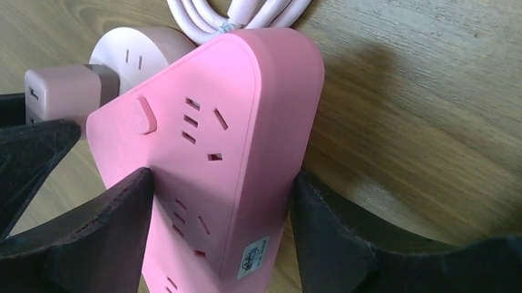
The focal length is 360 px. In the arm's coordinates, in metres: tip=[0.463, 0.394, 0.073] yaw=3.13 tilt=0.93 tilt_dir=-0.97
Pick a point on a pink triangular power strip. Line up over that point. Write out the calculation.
Pink triangular power strip: pixel (220, 124)
Going straight down, the gripper lands at: (222, 173)
Offset right in the image ≈ 0.021 m
Offset up in the image ≈ 0.025 m
Image right, in the arm's axes = (cos(yaw), sin(yaw)) = (cos(3.13), sin(3.13)) = (-1.000, 0.012)
Image up, in the arm's axes = (-sin(yaw), cos(yaw)) = (-0.012, -1.000)
Move = offset right * image right + offset up * image up = 0.021 * (-1.000, 0.012) + 0.025 * (-0.012, -1.000) = (-0.021, -0.025) m
Target = tip + move = (0.463, 0.394) + (-0.021, -0.025) = (0.442, 0.369) m
Distance to move = sqrt((-0.021)^2 + (-0.025)^2) = 0.033 m
Already lined up (within 0.02 m)? 0.033 >= 0.02, so no
